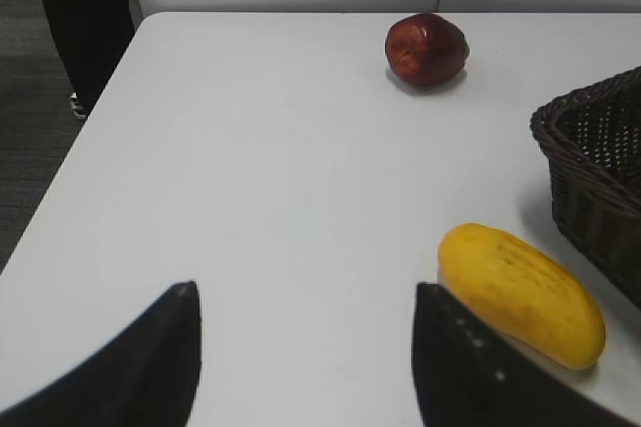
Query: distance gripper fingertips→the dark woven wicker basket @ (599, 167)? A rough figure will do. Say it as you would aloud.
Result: thirty-one centimetres
